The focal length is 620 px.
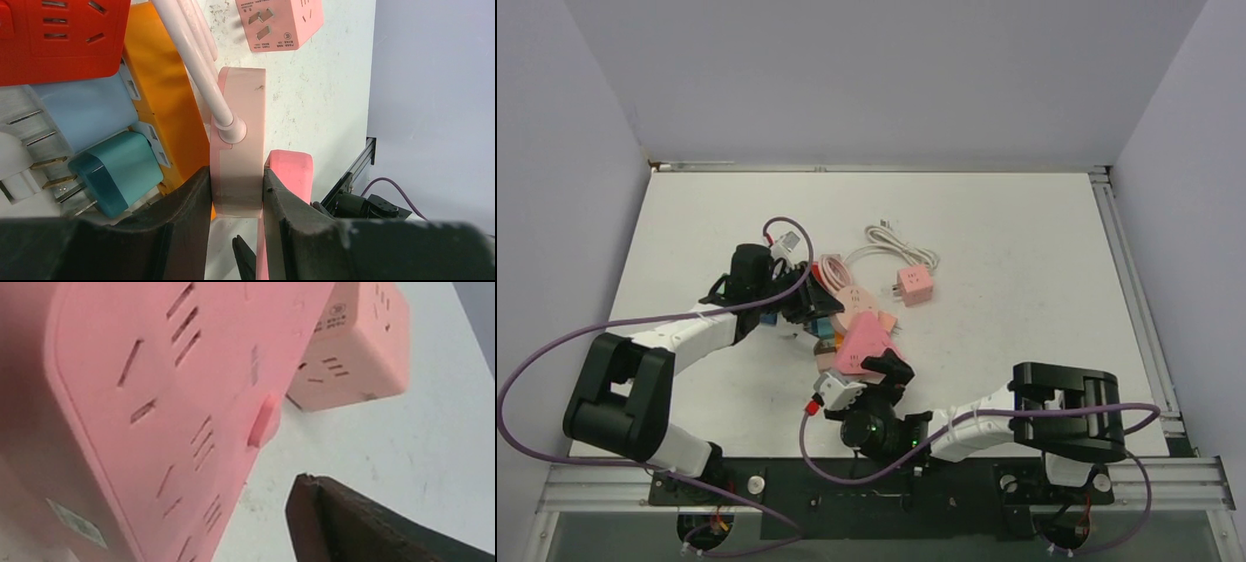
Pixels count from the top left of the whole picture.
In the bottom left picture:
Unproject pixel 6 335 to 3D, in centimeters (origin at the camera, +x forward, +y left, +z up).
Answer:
(6.8, 2.8, 1.0)

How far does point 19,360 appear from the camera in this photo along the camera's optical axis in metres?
0.070

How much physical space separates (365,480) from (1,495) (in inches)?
10.73

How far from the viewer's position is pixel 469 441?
62.6 centimetres

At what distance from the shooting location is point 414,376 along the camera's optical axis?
52.8 cm

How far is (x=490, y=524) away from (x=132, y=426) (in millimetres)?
589

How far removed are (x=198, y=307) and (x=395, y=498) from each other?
14.72 inches

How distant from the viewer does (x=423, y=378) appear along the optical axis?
54.7cm

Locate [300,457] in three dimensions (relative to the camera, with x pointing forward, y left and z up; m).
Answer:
(0.349, -0.027, -0.019)

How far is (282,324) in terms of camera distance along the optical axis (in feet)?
0.489

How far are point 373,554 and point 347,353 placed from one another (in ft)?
0.678

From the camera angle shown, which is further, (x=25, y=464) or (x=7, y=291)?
(x=25, y=464)

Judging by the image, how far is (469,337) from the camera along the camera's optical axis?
0.701 m

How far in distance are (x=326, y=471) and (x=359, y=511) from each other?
25.8 cm

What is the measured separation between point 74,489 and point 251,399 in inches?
2.36

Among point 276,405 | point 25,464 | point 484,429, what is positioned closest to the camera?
point 25,464

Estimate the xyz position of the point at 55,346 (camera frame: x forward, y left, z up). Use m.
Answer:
(0.068, 0.022, 0.009)

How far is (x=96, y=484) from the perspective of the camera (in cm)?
9.6

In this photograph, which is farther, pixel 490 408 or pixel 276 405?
pixel 490 408

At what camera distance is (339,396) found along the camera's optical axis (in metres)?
0.336

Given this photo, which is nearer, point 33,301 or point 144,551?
point 33,301

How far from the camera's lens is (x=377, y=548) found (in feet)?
0.337

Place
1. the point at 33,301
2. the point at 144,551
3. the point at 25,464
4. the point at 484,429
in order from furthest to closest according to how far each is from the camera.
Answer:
the point at 484,429, the point at 144,551, the point at 25,464, the point at 33,301
